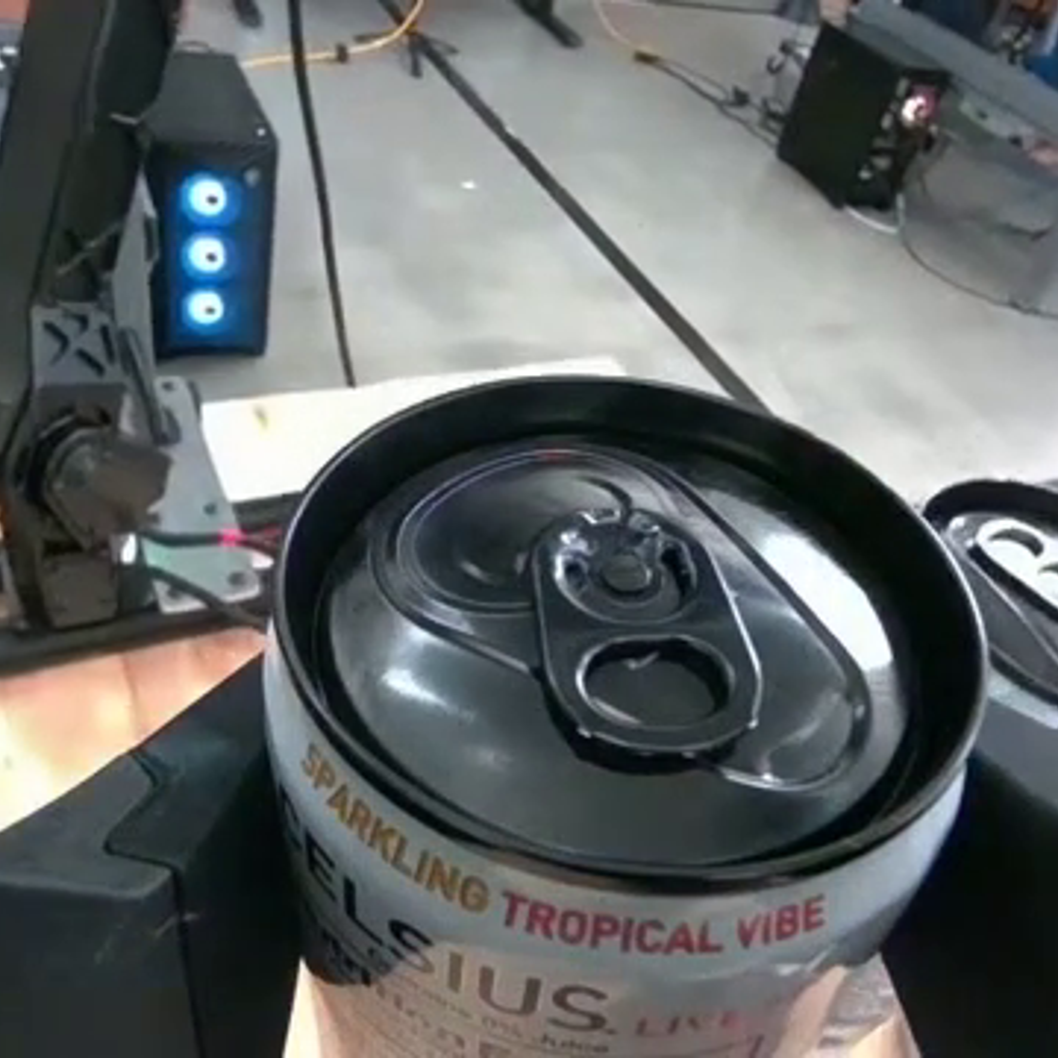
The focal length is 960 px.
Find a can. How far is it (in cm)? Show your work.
Position in the image: (624, 662)
Opposite edges: (268, 718), (977, 718)
Apparent size = 977 − 268 = 709 px
Physical size ≈ 5.3 cm
Distance from the camera = focal length × physical size ÷ apparent size = 960 × 5.3 ÷ 709 = 7.2 cm
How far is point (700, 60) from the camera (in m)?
3.75
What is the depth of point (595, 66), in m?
3.73
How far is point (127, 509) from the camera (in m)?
0.41
